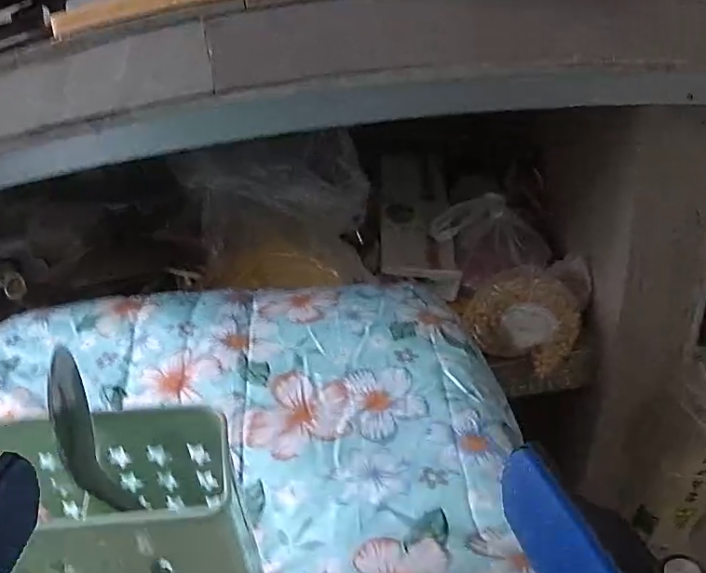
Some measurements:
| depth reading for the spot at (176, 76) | 38 centimeters |
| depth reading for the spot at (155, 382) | 42 centimeters |
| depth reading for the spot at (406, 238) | 76 centimeters |
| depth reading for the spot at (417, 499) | 32 centimeters |
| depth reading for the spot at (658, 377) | 64 centimeters |
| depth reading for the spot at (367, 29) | 38 centimeters |
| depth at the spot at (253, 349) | 44 centimeters |
